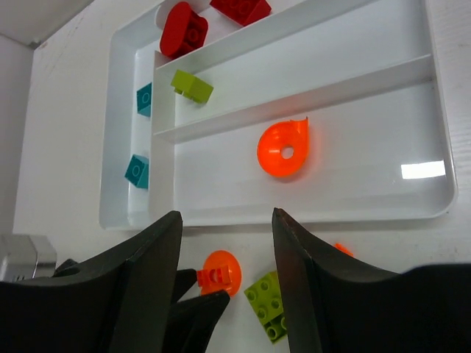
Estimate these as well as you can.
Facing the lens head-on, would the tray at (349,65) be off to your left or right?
left

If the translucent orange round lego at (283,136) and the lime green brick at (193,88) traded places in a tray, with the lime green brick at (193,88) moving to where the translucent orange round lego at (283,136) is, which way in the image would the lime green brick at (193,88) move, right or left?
right

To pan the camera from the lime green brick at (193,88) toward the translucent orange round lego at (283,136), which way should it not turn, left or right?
left

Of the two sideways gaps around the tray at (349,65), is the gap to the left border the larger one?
yes

